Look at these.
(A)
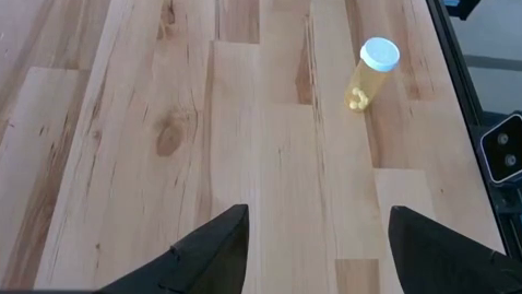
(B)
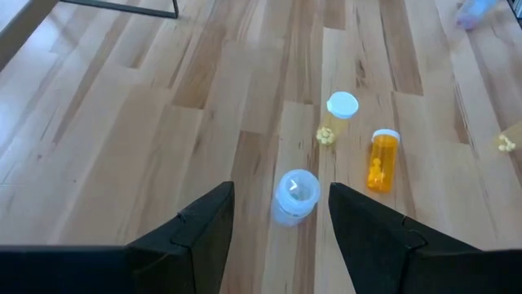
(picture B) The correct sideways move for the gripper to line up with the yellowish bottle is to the right.
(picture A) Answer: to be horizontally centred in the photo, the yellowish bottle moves left.
